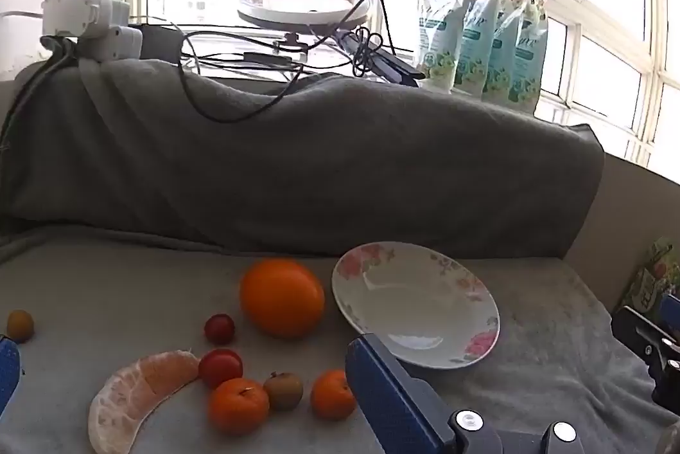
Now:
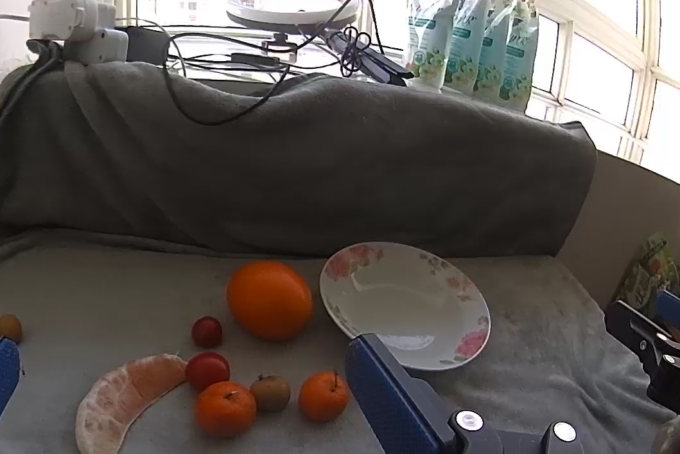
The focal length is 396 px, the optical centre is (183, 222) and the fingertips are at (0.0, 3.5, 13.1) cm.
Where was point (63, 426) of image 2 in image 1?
[75, 422]
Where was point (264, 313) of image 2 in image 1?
[275, 311]
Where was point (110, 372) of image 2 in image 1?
[123, 368]
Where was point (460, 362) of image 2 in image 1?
[470, 361]
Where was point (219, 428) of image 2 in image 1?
[232, 425]
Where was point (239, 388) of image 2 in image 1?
[252, 385]
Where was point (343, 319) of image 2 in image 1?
[355, 318]
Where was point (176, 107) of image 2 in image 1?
[191, 104]
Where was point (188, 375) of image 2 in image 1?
[201, 372]
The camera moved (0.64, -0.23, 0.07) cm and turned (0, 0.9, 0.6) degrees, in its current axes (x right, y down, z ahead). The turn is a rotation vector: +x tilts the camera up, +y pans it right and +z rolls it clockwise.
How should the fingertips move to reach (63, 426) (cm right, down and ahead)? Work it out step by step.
Same point in image 1: (75, 422)
Lens distortion: too large to triangulate
Depth by eye ~ 24.3 cm
Right of the camera ~ -8.4 cm
Down from the camera ~ 14.3 cm
Offset = (right, down, depth) - fingertips = (-8.4, 14.3, 24.3) - (0.0, 3.5, 13.1) = (-8.4, 10.8, 11.2) cm
Would the fingertips close on that exact spot? no
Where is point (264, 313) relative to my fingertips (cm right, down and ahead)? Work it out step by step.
Same point in image 1: (275, 311)
Lens distortion: small
With the camera's turn undone = (275, 311) rotated by (0, -0.9, -0.6) degrees = (269, 310)
Parallax in x = 269 - 264 = 5 px, too small to triangulate
Depth by eye ~ 30.3 cm
Right of the camera ~ 6.4 cm
Down from the camera ~ 7.2 cm
Offset = (right, down, depth) - fingertips = (6.4, 7.2, 30.3) - (0.0, 3.5, 13.1) = (6.4, 3.7, 17.2) cm
Would the fingertips close on that exact spot? no
